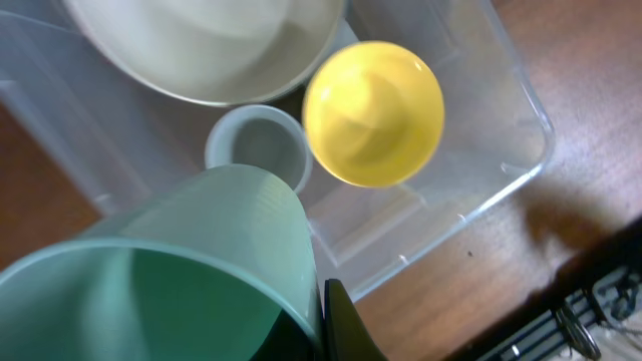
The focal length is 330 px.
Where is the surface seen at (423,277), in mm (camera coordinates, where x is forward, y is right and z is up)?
(382, 119, -113)

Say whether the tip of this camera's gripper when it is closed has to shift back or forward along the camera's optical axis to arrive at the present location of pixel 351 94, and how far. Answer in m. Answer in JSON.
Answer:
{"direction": "forward", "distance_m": 0.217}

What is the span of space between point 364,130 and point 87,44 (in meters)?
0.275

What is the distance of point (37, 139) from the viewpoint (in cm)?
31.1

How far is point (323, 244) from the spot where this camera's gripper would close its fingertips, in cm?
26.8

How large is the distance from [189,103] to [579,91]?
43.1 cm

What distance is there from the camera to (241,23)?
295mm

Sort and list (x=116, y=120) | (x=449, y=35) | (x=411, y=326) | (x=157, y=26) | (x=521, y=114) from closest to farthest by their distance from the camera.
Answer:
(x=157, y=26)
(x=116, y=120)
(x=449, y=35)
(x=521, y=114)
(x=411, y=326)

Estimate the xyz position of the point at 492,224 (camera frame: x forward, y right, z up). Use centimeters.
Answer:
(38.2, 20.0, -5.0)

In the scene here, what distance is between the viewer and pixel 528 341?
1.298 feet

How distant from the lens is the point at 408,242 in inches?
14.69

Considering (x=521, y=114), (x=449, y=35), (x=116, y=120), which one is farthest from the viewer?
(x=521, y=114)

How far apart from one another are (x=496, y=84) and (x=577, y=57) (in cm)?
10.2

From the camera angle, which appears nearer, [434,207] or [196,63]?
[196,63]

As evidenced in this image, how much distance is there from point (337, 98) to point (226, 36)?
0.116 m

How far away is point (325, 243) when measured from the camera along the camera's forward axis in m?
0.361

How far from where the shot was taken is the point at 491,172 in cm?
37.2

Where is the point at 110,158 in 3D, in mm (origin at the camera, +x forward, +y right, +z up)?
(321, -210, 22)

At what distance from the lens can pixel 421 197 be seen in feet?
1.203

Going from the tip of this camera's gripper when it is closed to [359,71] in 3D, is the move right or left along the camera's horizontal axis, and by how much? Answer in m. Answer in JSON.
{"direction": "right", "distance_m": 0.036}

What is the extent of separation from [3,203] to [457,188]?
0.470 meters

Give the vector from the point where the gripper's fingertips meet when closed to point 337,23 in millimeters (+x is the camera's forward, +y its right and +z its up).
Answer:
(169, 13, 162)

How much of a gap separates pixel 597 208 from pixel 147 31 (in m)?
0.523

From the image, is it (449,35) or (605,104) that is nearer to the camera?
(449,35)

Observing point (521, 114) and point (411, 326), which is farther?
point (411, 326)

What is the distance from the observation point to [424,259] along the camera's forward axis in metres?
0.379

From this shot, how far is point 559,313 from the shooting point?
40.1cm
